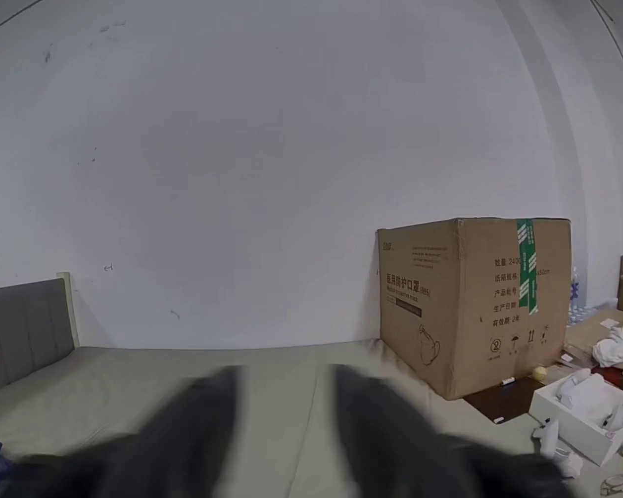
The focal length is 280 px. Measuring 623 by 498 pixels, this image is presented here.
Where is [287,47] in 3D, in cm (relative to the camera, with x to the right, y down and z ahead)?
(-9.6, -102.0, 118.7)

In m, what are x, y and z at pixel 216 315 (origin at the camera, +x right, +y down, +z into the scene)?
(-0.410, 0.291, 1.158)

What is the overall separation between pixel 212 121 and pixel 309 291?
0.89 m

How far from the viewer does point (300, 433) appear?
564 mm

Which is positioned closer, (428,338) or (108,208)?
(428,338)

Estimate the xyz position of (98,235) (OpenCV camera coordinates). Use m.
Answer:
(-1.004, -0.068, 1.076)

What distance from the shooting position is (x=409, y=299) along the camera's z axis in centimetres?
94.6

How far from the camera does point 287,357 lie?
1048 mm

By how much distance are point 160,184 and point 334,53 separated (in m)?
1.08

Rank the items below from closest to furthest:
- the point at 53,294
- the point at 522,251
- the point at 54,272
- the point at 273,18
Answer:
the point at 522,251 < the point at 53,294 < the point at 54,272 < the point at 273,18

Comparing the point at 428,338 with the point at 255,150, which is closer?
the point at 428,338

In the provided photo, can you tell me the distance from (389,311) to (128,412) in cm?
102.1

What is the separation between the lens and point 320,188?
121.3 centimetres

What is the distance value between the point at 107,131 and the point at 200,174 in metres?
0.59

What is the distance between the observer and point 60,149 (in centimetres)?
103.0

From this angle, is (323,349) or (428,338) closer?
(428,338)

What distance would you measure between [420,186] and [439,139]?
0.952ft

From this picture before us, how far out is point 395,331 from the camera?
1.07 m

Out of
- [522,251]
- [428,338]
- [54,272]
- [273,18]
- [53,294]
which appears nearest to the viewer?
[522,251]

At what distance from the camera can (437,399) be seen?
26.25 inches

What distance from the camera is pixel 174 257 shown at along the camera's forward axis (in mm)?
1133

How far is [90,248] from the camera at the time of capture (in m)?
1.07

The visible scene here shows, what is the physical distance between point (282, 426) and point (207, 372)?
0.43 m
